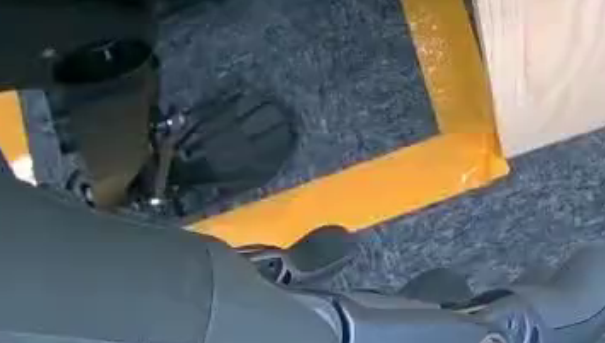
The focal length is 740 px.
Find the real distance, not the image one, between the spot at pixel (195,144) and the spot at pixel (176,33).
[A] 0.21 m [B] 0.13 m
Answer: [B] 0.13 m
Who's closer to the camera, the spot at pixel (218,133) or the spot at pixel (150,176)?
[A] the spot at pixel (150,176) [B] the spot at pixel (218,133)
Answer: [A] the spot at pixel (150,176)
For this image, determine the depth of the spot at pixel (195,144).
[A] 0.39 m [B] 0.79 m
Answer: [B] 0.79 m
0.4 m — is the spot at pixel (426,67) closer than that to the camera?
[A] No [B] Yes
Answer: [A] No
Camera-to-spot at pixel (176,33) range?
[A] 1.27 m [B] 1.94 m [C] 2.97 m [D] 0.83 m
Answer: [D] 0.83 m
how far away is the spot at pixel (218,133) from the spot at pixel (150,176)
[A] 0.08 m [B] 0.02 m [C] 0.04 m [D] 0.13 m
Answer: [D] 0.13 m
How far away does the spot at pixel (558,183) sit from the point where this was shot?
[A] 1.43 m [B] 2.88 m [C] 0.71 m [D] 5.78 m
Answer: [C] 0.71 m
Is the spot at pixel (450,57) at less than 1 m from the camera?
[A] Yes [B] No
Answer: [A] Yes
